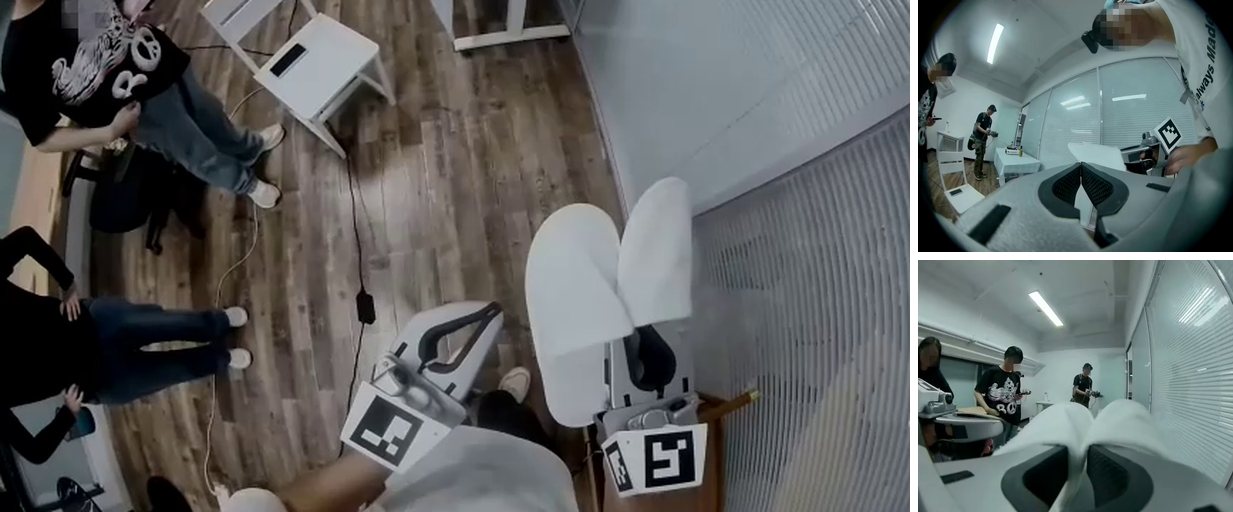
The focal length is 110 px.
distance from camera to the spot at x=1170, y=340?
=> The camera is 0.68 metres from the spot at x=1170, y=340.
please estimate depth for the spot at x=1004, y=318
=> It's roughly 2.48 metres from the lens.
camera to the spot at x=1086, y=334 distance pls
=> Roughly 3.31 metres from the viewpoint.
How far away from the viewer does the spot at x=980, y=360 sit?
=> The depth is 2.18 metres.
Is the distance from the camera to the spot at x=1116, y=324 smaller than the distance from the camera to the spot at x=1052, y=337?
=> Yes
